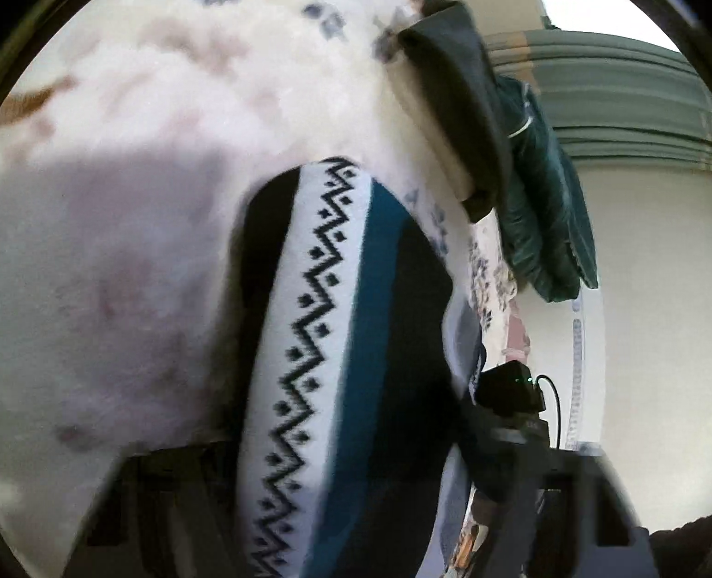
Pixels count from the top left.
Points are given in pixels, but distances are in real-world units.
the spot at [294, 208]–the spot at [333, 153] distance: 2.6 in.
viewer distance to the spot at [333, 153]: 5.2 in.
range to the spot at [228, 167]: 3.2 in.
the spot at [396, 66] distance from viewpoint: 8.1 in.
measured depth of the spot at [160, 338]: 2.5 in.
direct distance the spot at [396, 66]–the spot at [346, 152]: 6.2 in.
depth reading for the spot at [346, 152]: 5.6 in.
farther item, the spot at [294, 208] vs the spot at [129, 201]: The spot at [294, 208].
